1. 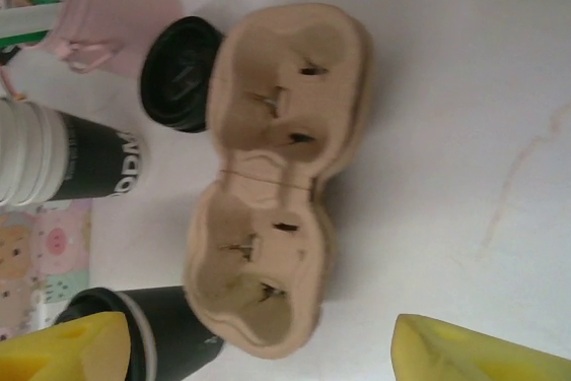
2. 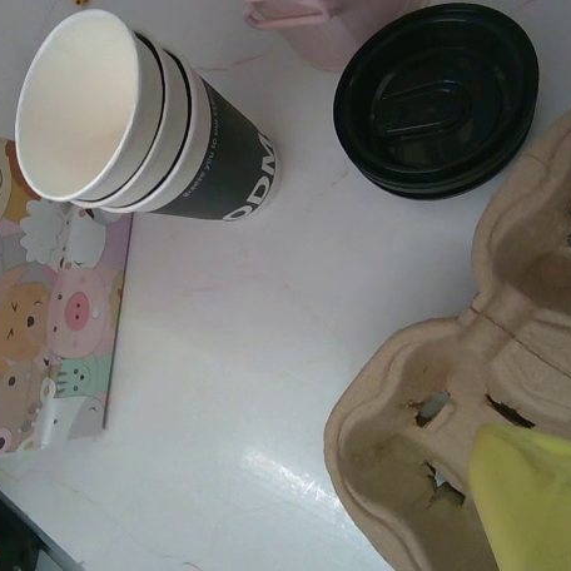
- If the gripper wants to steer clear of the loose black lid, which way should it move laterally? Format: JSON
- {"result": "left"}
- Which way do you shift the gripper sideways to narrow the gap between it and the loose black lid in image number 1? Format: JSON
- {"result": "left"}
